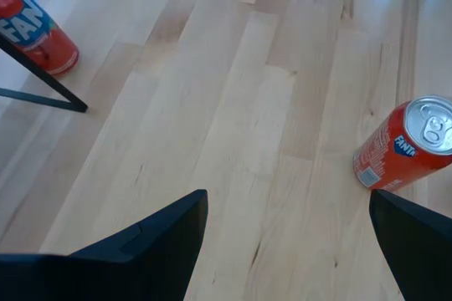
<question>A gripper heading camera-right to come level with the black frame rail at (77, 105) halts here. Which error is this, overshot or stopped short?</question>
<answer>overshot</answer>
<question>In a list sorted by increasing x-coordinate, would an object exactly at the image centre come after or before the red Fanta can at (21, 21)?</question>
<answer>after</answer>
